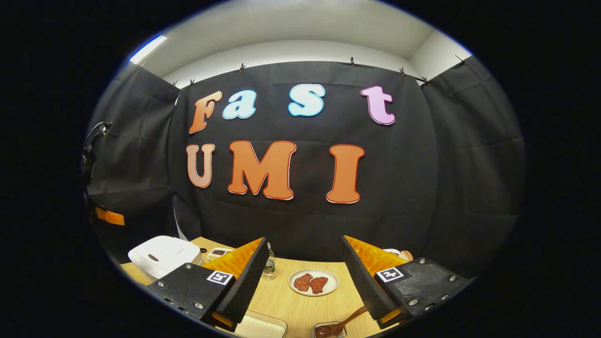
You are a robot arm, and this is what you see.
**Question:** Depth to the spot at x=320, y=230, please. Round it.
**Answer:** 27 in

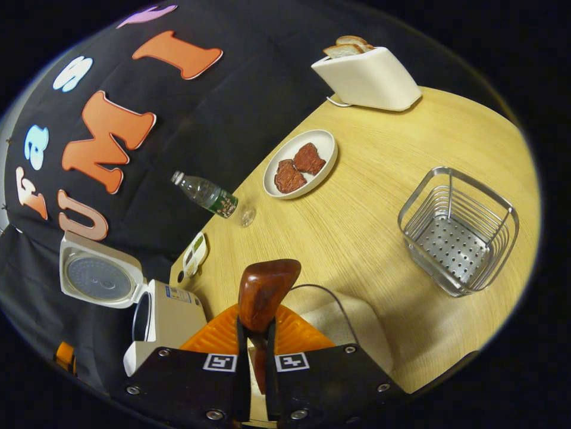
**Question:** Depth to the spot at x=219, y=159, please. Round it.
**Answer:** 22 in

